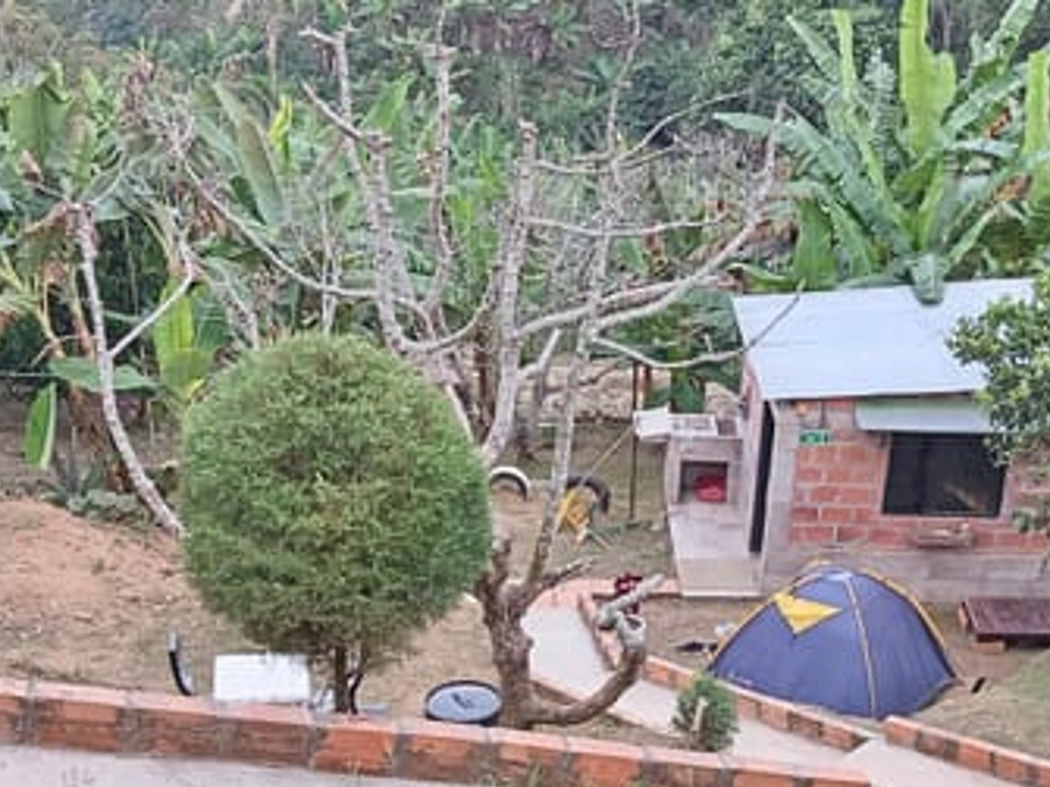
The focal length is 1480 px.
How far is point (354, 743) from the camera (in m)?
5.242
